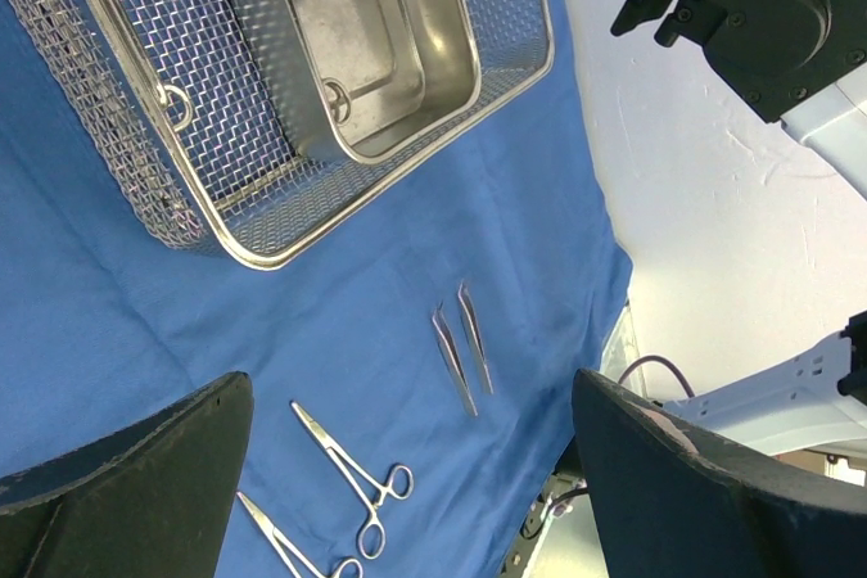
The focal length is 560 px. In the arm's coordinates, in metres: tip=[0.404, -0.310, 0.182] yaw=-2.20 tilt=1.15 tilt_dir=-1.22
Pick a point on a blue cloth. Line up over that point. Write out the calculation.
Blue cloth: at (45, 324)
Where the gripper would land: (132, 347)
Offset right in the image ≈ -0.035 m
Offset up in the image ≈ 0.013 m
Image right, in the arm's axes = (cos(yaw), sin(yaw)) = (cos(-2.20), sin(-2.20)) = (-0.589, -0.808)
Image up, in the arm's axes = (-sin(yaw), cos(yaw)) = (0.808, -0.589)
Move = offset right · image right + offset up · image up = -0.035 · (-0.589, -0.808) + 0.013 · (0.808, -0.589) = (0.031, 0.021) m
New position = tip + move = (0.404, -0.310) + (0.031, 0.021) = (0.435, -0.289) m
Length of the move = √(0.031² + 0.021²) = 0.037 m
Lined up already (within 0.02 m)? 0.037 ≥ 0.02, so no
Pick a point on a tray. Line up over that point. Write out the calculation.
Tray: at (227, 193)
Where the gripper would land: (132, 347)
Offset right in the image ≈ 0.050 m
Offset up in the image ≈ 0.077 m
Image right, in the arm's axes = (cos(yaw), sin(yaw)) = (cos(-2.20), sin(-2.20)) = (-0.589, -0.808)
Image up, in the arm's axes = (-sin(yaw), cos(yaw)) = (0.808, -0.589)
Move = offset right · image right + offset up · image up = 0.050 · (-0.589, -0.808) + 0.077 · (0.808, -0.589) = (0.033, -0.086) m
New position = tip + move = (0.404, -0.310) + (0.033, -0.086) = (0.437, -0.396) m
Length of the move = √(0.033² + (-0.086)²) = 0.092 m
Lined up already (within 0.02 m)? 0.092 ≥ 0.02, so no
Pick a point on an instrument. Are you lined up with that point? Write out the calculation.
Instrument: at (385, 488)
Where the gripper would land: (132, 347)
Offset right in the image ≈ 0.179 m
Offset up in the image ≈ -0.116 m
Image right, in the arm's axes = (cos(yaw), sin(yaw)) = (cos(-2.20), sin(-2.20)) = (-0.589, -0.808)
Image up, in the arm's axes = (-sin(yaw), cos(yaw)) = (0.808, -0.589)
Move = offset right · image right + offset up · image up = 0.179 · (-0.589, -0.808) + (-0.116) · (0.808, -0.589) = (-0.199, -0.076) m
New position = tip + move = (0.404, -0.310) + (-0.199, -0.076) = (0.205, -0.386) m
Length of the move = √((-0.199)² + (-0.076)²) = 0.213 m
Lined up (within 0.02 m)? 0.213 ≥ 0.02, so no
